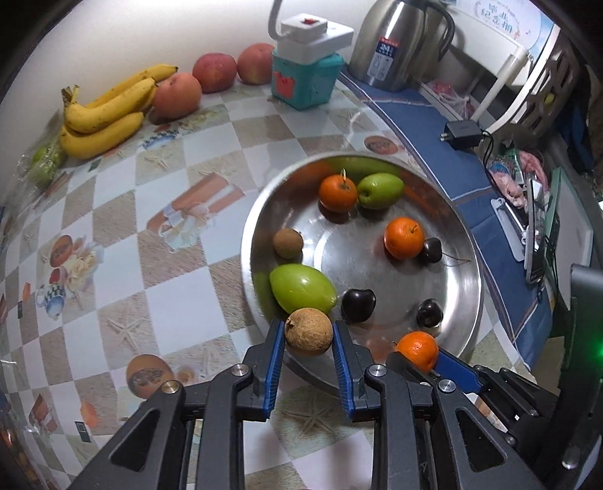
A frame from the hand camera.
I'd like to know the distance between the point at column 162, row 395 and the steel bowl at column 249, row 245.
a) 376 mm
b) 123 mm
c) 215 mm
b
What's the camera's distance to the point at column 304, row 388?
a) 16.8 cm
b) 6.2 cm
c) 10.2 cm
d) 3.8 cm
a
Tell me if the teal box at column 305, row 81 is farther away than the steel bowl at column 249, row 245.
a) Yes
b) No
a
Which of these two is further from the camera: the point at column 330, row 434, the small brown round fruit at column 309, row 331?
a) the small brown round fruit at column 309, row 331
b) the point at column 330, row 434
b
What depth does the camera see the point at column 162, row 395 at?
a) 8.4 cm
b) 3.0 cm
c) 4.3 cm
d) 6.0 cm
d
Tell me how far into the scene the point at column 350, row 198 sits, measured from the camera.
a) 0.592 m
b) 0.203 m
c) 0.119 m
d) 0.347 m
b
